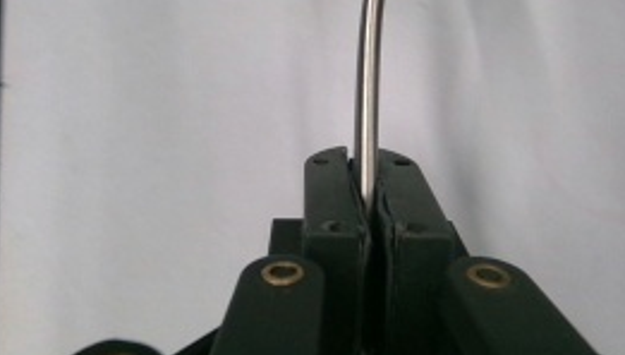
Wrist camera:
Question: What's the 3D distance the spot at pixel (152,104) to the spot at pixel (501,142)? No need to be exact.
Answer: Looks like 10 centimetres.

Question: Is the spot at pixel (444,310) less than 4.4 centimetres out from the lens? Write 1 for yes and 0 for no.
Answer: 0

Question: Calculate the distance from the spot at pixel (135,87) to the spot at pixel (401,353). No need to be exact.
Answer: roughly 11 centimetres

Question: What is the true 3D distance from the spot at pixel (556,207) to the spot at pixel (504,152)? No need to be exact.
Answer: Around 2 centimetres.

